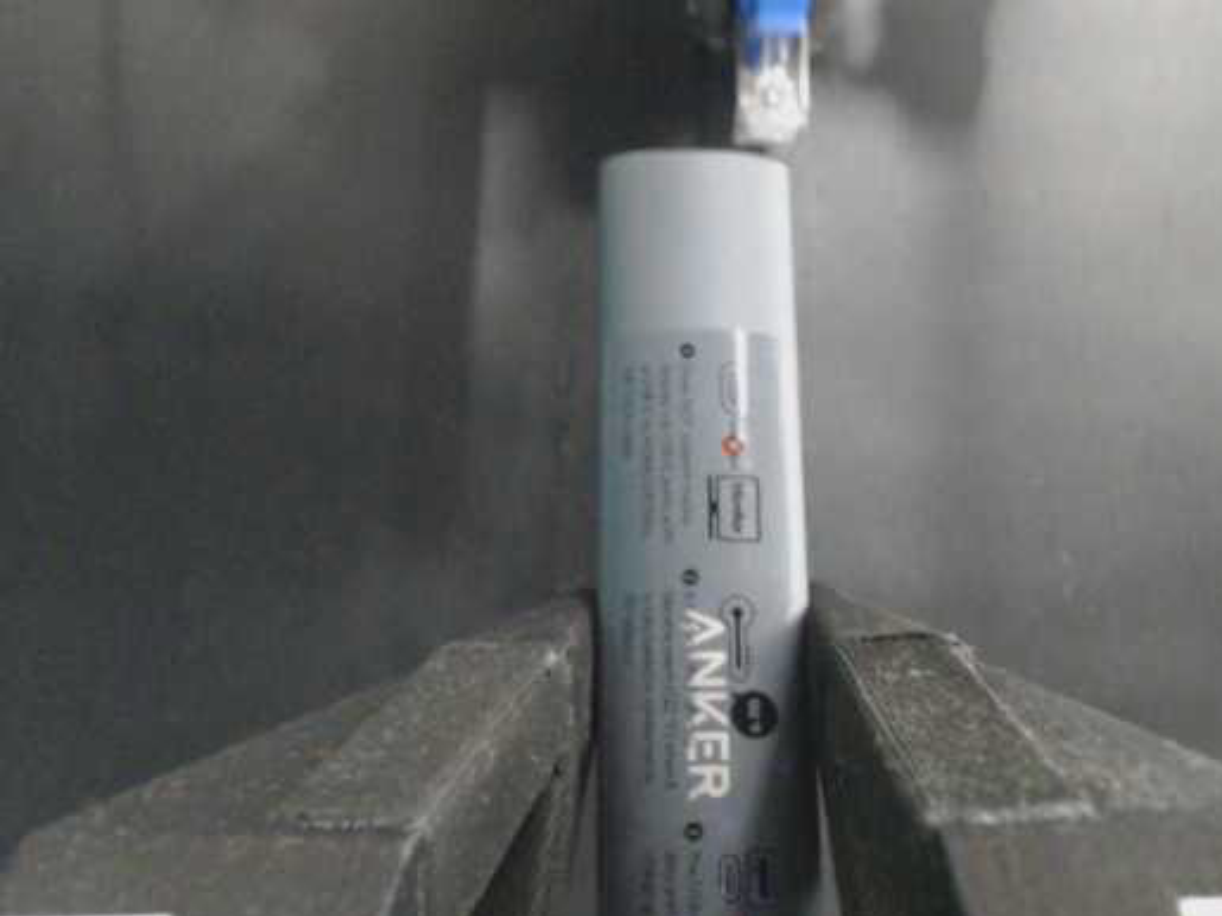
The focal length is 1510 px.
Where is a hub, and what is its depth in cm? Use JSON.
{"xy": [705, 618], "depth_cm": 15.0}
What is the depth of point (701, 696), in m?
0.15
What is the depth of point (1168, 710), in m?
0.26
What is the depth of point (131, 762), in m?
0.25
